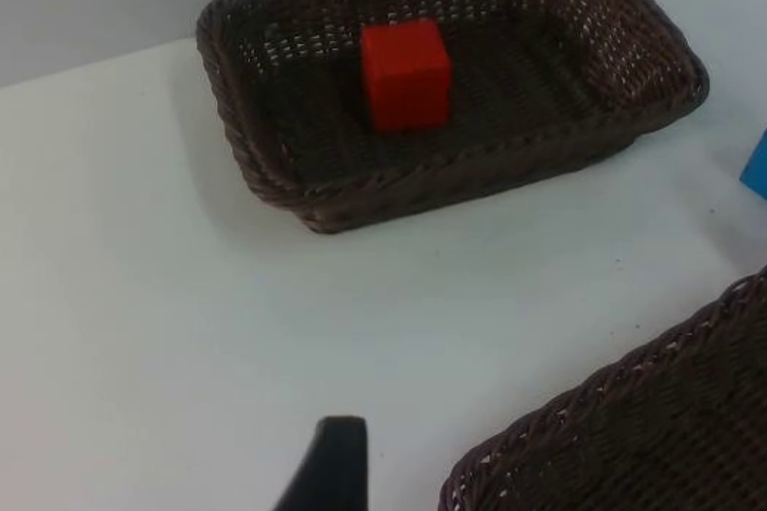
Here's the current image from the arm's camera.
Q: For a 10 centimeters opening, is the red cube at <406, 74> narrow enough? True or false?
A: True
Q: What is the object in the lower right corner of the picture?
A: It is a dark brown woven basket, only partly in view.
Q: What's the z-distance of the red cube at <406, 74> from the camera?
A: 56.1 centimeters
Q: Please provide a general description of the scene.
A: Two dark brown woven baskets rest on a white surface, and the one near the top holds a red block. Part of a blue object is visible at the right edge. A blurry dark object, probably part of the gripper, appears at the bottom.
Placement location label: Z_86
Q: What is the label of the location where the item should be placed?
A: Z_86
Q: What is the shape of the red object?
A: The red object is shaped like a cube.
